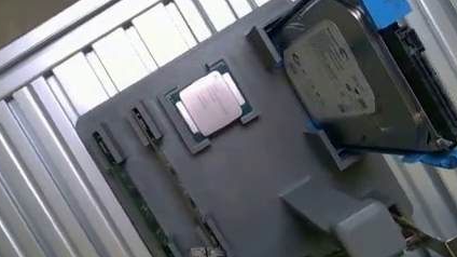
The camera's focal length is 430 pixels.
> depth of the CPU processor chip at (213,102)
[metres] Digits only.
0.337
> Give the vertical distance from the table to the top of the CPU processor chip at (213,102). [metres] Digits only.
0.028
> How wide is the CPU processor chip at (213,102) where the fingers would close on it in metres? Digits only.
0.049
